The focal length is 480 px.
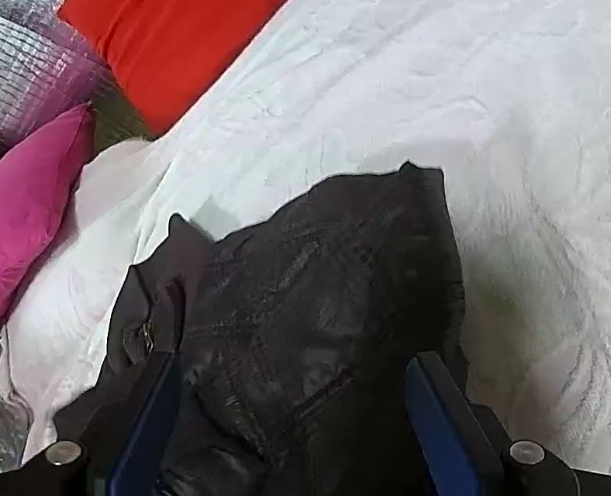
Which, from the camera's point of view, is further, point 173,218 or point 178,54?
point 178,54

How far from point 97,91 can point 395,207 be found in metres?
0.905

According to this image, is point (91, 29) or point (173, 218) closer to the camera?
point (173, 218)

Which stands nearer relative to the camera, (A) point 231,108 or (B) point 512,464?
(B) point 512,464

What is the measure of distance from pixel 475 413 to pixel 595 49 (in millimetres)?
221

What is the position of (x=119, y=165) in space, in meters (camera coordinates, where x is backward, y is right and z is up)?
(-0.657, -0.272, 0.120)

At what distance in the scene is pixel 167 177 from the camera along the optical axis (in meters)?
0.584

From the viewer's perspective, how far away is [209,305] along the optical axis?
346mm

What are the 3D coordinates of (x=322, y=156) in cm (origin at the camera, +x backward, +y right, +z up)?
(-35.2, 1.3, 6.8)

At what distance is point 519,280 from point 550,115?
3.54 inches

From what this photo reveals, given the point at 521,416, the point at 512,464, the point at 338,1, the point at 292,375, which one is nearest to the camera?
the point at 512,464

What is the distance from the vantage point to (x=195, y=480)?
0.849 feet

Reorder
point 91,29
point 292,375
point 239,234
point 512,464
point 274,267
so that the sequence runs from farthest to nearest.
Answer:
1. point 91,29
2. point 239,234
3. point 274,267
4. point 292,375
5. point 512,464

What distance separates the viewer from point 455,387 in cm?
9.9

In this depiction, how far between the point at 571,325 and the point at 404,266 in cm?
7.9

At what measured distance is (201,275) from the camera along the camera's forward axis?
37.5 cm

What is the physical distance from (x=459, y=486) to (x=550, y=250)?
153mm

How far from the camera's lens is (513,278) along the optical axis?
0.209 metres

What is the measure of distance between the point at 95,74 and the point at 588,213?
3.122 feet

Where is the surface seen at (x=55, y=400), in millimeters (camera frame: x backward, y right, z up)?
(-626, -375, -234)

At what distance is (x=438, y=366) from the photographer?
0.353 feet

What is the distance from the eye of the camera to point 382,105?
0.323 meters

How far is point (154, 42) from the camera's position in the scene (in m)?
0.669
